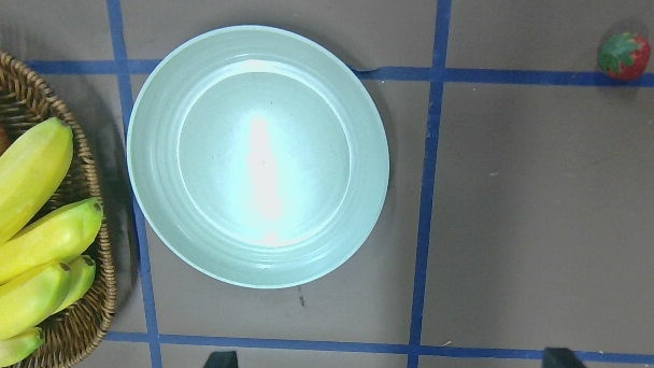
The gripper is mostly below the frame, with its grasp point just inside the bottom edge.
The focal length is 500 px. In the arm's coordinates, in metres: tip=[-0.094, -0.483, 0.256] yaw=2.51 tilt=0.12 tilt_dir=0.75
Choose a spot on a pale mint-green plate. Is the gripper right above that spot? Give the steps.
Pale mint-green plate: at (259, 157)
Where the gripper would land: (381, 187)
Gap right in the picture ≈ -0.095 m
Gap up in the picture ≈ 0.021 m
Picture right, in the arm's axes = (cos(yaw), sin(yaw)) = (cos(2.51), sin(2.51)) = (-0.807, 0.590)
Picture up, in the arm's axes = (-sin(yaw), cos(yaw)) = (-0.590, -0.807)
Move = gap right · picture right + gap up · picture up = -0.095 · (-0.807, 0.590) + 0.021 · (-0.590, -0.807) = (0.064, -0.073) m
Goal = tip + move = (-0.094, -0.483) + (0.064, -0.073) = (-0.030, -0.556) m
Distance to move = √(0.064² + (-0.073)²) = 0.097 m
Lined up (within 0.02 m)? 0.097 ≥ 0.02, so no
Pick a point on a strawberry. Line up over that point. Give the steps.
Strawberry: at (625, 54)
Where the gripper would land: (381, 187)
Gap right in the picture ≈ 0.164 m
Gap up in the picture ≈ 0.091 m
Picture right, in the arm's axes = (cos(yaw), sin(yaw)) = (cos(2.51), sin(2.51)) = (-0.807, 0.590)
Picture up, in the arm's axes = (-sin(yaw), cos(yaw)) = (-0.590, -0.807)
Move = gap right · picture right + gap up · picture up = 0.164 · (-0.807, 0.590) + 0.091 · (-0.590, -0.807) = (-0.186, 0.023) m
Goal = tip + move = (-0.094, -0.483) + (-0.186, 0.023) = (-0.280, -0.460) m
Distance to move = √((-0.186)² + 0.023²) = 0.187 m
Lined up already (within 0.02 m)? 0.187 ≥ 0.02, so no
